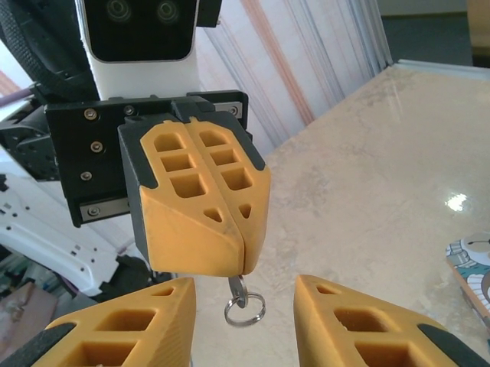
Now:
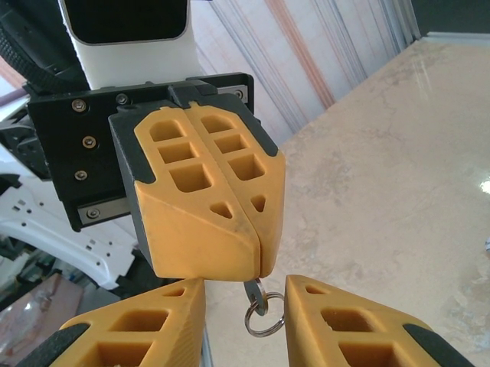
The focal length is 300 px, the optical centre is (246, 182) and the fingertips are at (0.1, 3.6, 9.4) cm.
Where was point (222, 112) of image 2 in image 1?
[218, 127]
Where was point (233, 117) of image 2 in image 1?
[227, 133]
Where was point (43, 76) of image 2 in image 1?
[53, 80]
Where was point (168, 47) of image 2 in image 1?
[173, 66]
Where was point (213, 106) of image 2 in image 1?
[211, 122]
